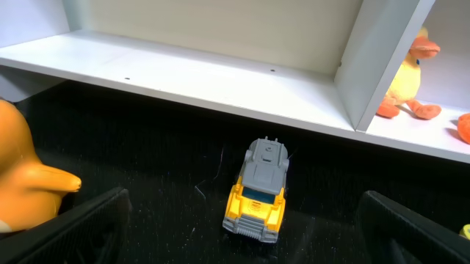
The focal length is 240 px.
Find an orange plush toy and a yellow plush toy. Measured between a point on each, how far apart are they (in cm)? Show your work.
Orange plush toy: pixel (464, 119), depth ≈ 29.3 cm
Yellow plush toy: pixel (404, 88), depth ≈ 32.0 cm
Gap across the image ≈ 7.0 cm
Depth gap = 32.0 - 29.3 = 2.7 cm
Distance = sqrt(gap across the image^2 + depth gap^2) = sqrt(7.0^2 + 2.7^2) = 7.5 cm
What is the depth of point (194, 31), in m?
0.449
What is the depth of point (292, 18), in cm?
40.3
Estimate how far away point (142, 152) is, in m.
0.349
